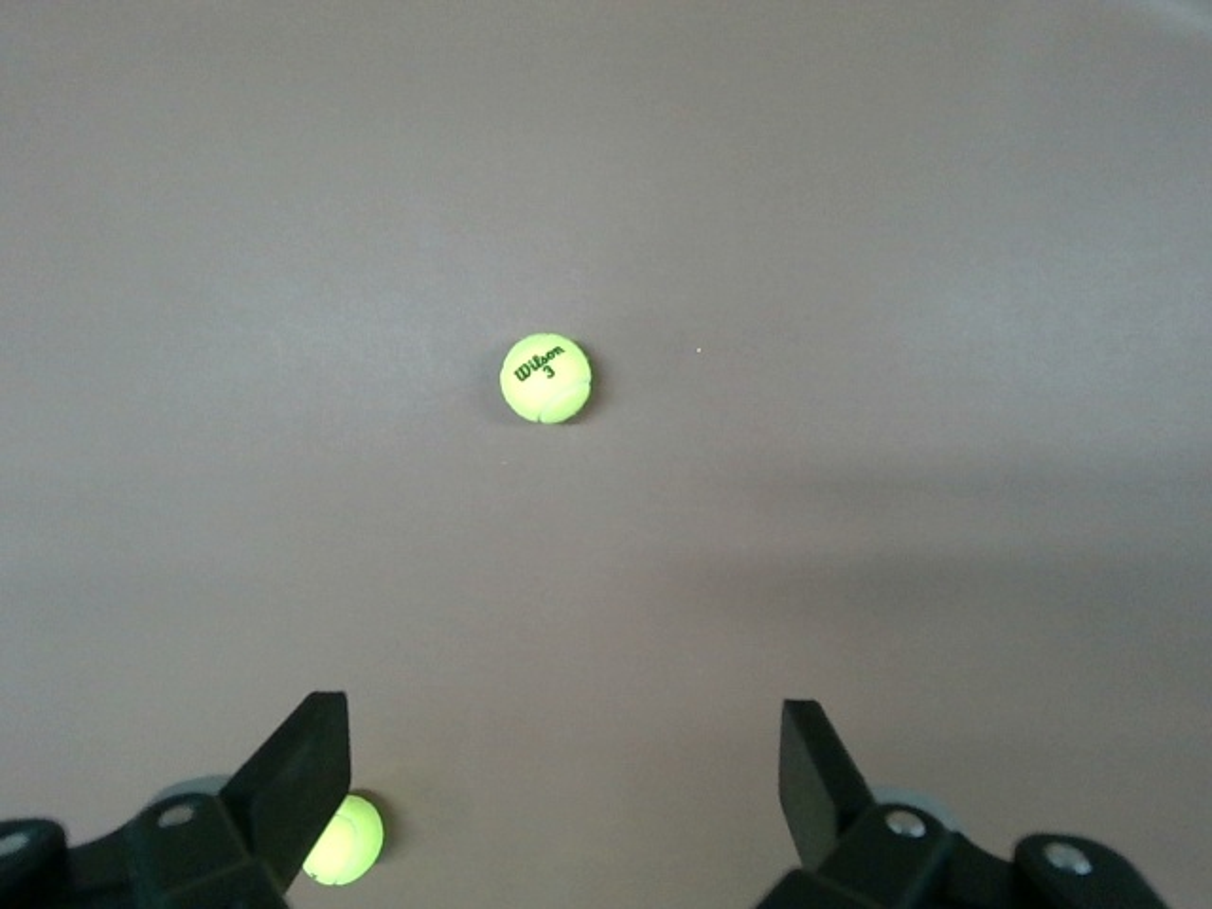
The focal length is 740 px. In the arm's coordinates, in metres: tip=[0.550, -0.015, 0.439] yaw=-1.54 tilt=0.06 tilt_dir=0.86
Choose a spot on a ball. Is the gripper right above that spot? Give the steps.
Ball: pixel (546, 381)
Spot straight below the gripper: (623, 511)
Offset right in the image: about -0.053 m
Offset up in the image: about 0.104 m
Image right, in the arm's axes = (cos(yaw), sin(yaw)) = (cos(-1.54), sin(-1.54)) = (0.031, -1.000)
Image up, in the arm's axes = (-sin(yaw), cos(yaw)) = (1.000, 0.031)
Move = offset right * image right + offset up * image up = -0.053 * (0.031, -1.000) + 0.104 * (1.000, 0.031) = (0.102, 0.056) m
Goal = tip + move = (0.550, -0.015) + (0.102, 0.056) = (0.652, 0.041) m
Length of the move = sqrt(0.102^2 + 0.056^2) = 0.116 m
Lined up (within 0.02 m)? 0.116 >= 0.02, so no
